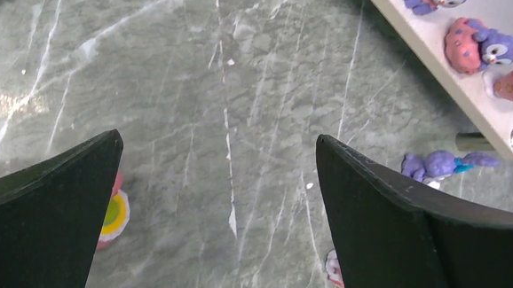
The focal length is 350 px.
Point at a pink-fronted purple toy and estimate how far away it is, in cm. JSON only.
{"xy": [475, 47], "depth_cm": 33.5}
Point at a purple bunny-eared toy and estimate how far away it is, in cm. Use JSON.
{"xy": [439, 165], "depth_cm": 36.1}
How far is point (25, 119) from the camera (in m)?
0.239
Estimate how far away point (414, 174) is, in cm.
38.2
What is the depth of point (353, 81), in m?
0.384
